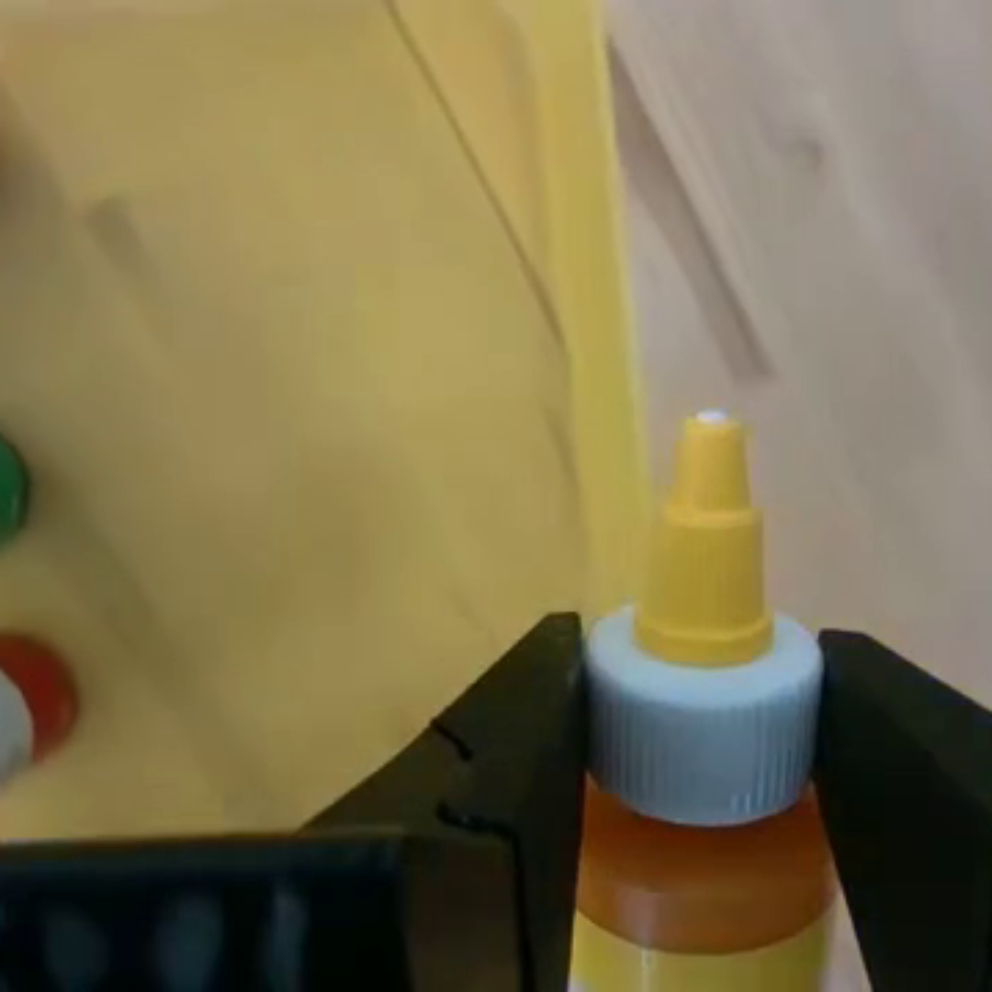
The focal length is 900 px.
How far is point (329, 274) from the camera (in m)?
0.215
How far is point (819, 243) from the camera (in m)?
0.231
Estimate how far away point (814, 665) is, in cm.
9.3
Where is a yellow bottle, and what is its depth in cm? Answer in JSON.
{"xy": [709, 872], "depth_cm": 9.1}
